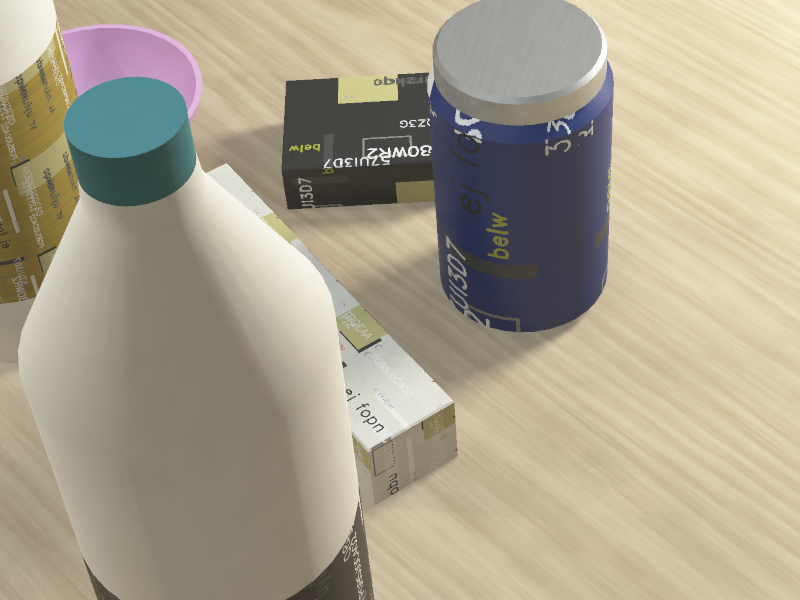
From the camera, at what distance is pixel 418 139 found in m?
0.829

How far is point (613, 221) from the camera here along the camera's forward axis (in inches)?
32.31

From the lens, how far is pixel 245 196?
79.4cm

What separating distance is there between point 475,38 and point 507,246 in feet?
0.296

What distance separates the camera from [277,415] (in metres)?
0.449

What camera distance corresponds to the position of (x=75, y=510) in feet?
1.591

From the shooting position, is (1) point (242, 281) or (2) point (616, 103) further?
(2) point (616, 103)

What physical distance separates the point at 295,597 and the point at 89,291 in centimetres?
12.4

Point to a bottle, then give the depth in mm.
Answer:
[189,377], 436 mm

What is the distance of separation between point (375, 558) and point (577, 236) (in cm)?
16.2

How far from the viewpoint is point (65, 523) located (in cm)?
71.9

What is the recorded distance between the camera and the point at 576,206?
72.0 cm

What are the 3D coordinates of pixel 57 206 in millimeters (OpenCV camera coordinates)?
(-146, -40, 731)

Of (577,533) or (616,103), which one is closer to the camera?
(577,533)

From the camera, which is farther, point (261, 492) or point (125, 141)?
point (261, 492)

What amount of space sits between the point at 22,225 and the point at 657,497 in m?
0.290

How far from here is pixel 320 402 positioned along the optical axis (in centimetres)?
46.5

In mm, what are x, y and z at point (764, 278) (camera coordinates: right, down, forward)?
(168, -10, 789)
